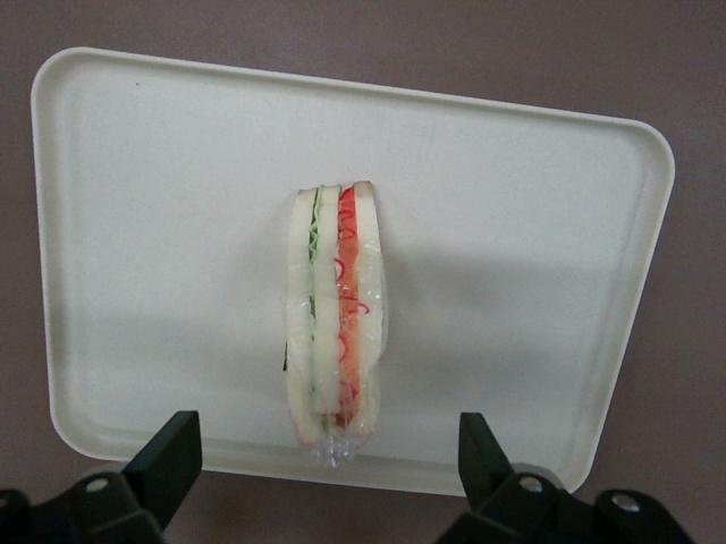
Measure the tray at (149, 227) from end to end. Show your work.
Real size ~ 38.4 cm
Endpoints: (40, 246), (632, 323)
Size in pixels = sqrt((632 - 40)**2 + (323 - 246)**2) = 597 px
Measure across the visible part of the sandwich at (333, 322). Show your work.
Real size ~ 5.0 cm
Endpoints: (285, 322), (386, 324)
Size in pixels = sqrt((386 - 285)**2 + (324 - 322)**2) = 101 px
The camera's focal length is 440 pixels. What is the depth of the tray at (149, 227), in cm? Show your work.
Depth = focal length * real size / size in pixels = 440 * 38.4 / 597 = 28.3 cm
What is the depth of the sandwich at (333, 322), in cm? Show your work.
Depth = focal length * real size / size in pixels = 440 * 5.0 / 101 = 21.8 cm
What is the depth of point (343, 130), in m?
0.26
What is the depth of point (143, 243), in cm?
28.0
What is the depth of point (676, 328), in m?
0.29
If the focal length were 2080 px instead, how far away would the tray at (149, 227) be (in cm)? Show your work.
Depth = focal length * real size / size in pixels = 2080 * 38.4 / 597 = 133.8 cm
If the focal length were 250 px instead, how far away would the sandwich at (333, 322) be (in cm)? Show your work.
Depth = focal length * real size / size in pixels = 250 * 5.0 / 101 = 12.4 cm
